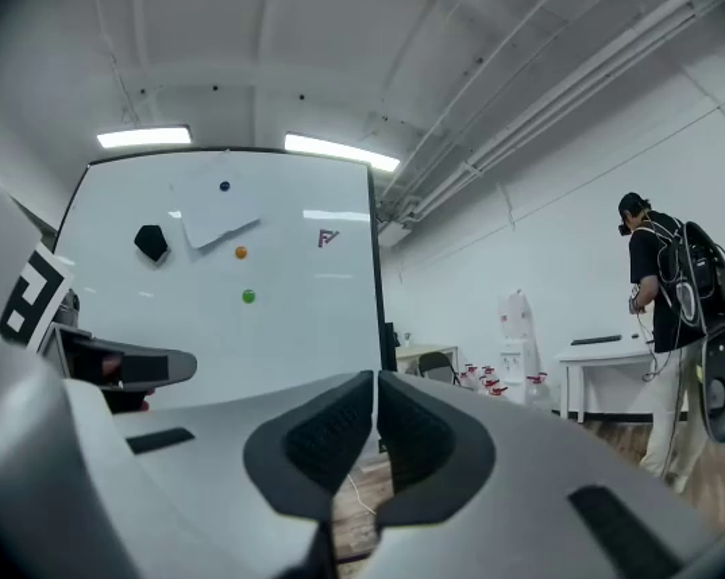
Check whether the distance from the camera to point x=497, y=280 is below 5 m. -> Yes.
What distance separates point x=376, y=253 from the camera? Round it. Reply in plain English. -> Around 0.6 m.
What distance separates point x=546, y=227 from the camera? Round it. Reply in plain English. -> 1.6 m from the camera.
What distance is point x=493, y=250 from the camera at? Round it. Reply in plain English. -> Its depth is about 2.3 m.
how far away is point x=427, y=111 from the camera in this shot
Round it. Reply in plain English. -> About 2.1 m from the camera.
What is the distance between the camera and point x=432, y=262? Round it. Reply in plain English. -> I'd say 3.4 m.
